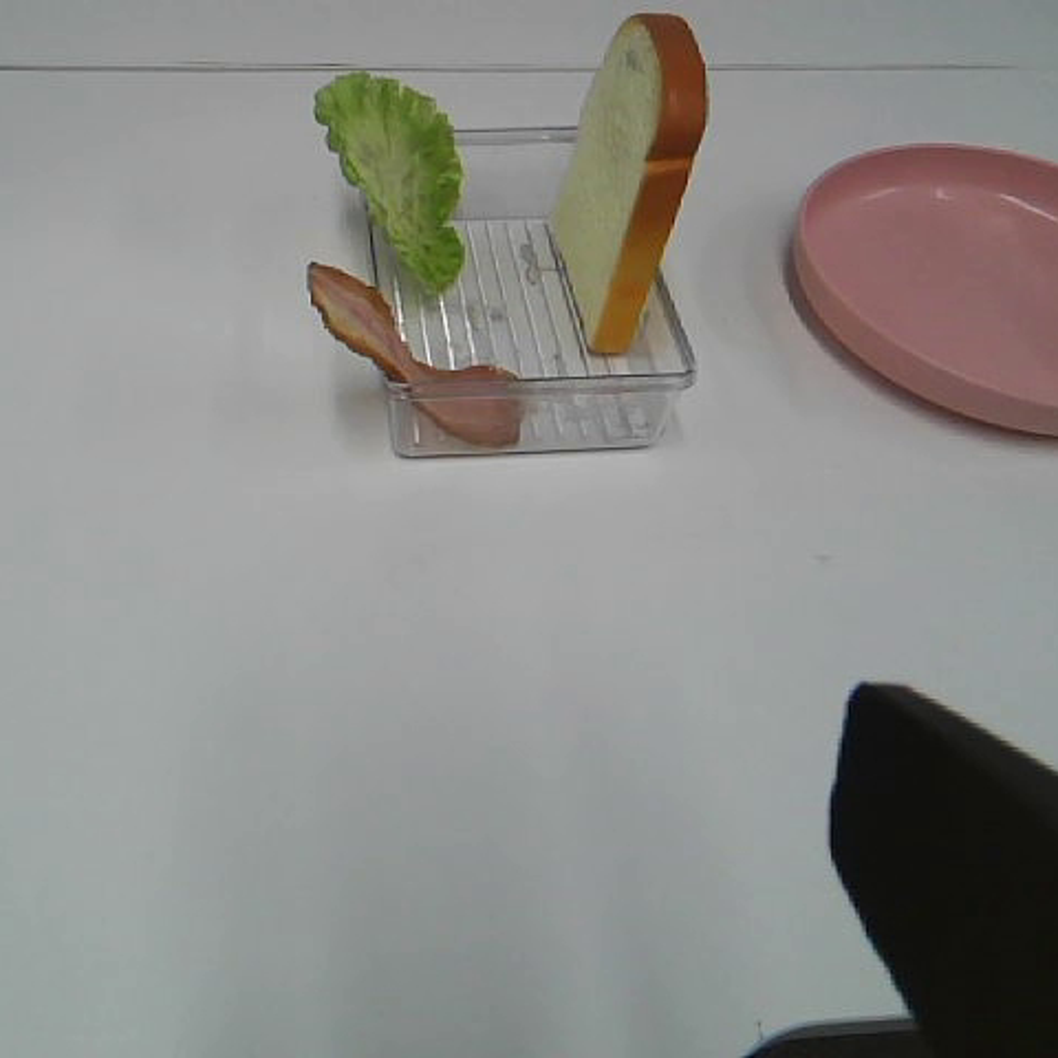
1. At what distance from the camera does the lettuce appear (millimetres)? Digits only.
555
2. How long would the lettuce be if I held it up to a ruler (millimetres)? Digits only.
103
